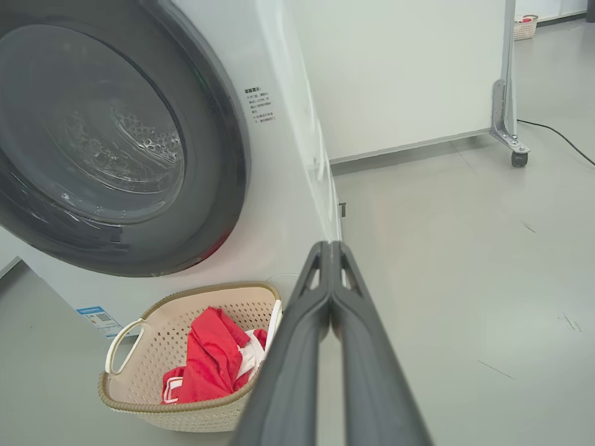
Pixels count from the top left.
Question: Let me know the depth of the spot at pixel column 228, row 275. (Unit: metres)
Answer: around 0.568 m

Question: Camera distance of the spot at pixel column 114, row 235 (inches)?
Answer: around 19.9 in

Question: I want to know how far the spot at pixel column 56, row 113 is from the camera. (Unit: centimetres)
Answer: around 45.9 cm

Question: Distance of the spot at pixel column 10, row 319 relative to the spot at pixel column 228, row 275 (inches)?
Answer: around 33.7 in

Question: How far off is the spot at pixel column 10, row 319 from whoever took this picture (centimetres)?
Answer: around 94.1 cm

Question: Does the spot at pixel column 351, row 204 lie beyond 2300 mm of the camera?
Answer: no

